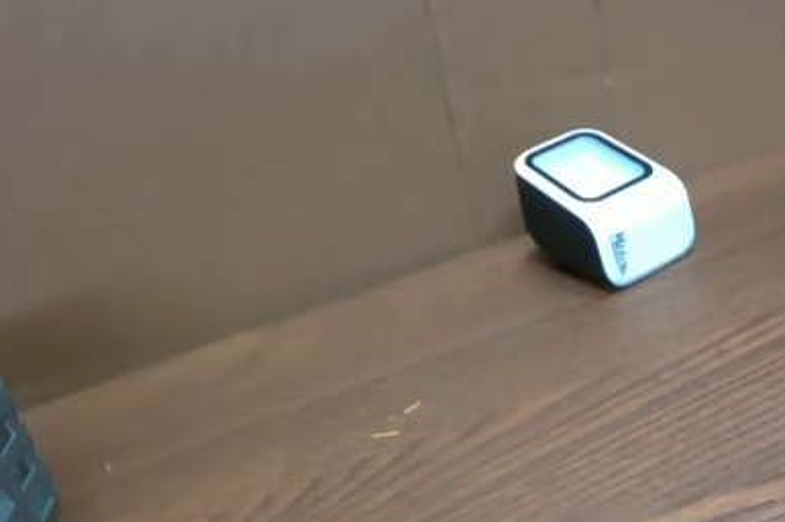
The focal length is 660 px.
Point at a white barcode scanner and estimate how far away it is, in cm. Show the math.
Position in the image: (604, 200)
Endpoints: (516, 160), (681, 254)
Apparent size = sqrt((681 - 516)^2 + (254 - 160)^2) = 190 px
Actual size ≈ 14.6 cm
Distance = focal length * actual size / apparent size = 660 * 14.6 / 190 = 50.7 cm
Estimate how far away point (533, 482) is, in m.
0.35
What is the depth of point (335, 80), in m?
0.55
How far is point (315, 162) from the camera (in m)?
0.57
